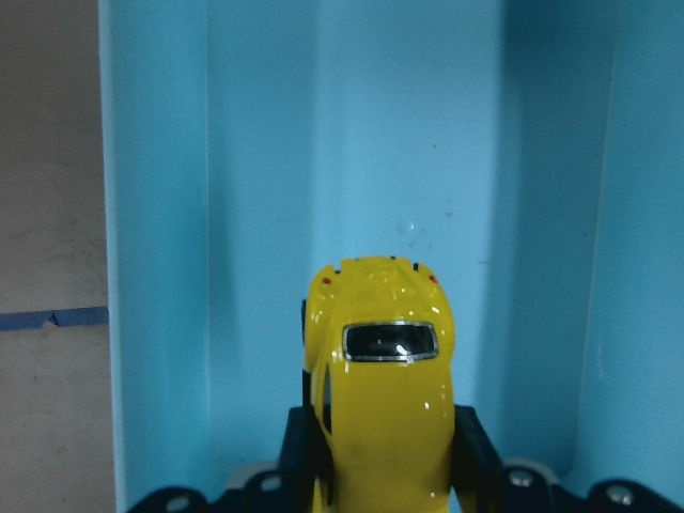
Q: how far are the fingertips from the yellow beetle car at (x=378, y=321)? 4.7 centimetres
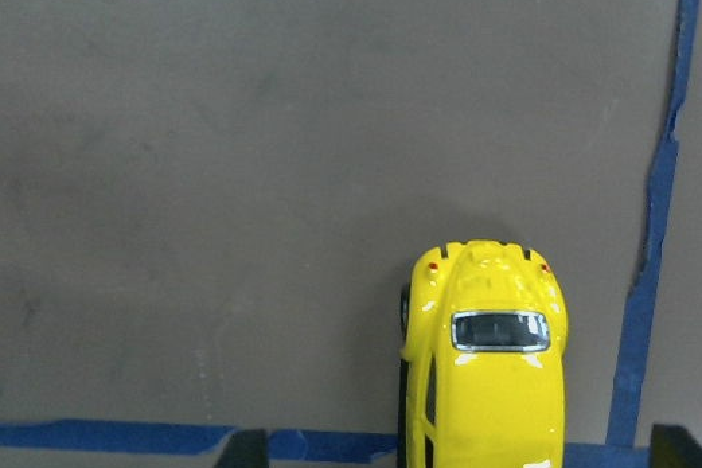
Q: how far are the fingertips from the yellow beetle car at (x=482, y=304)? 3.7 centimetres
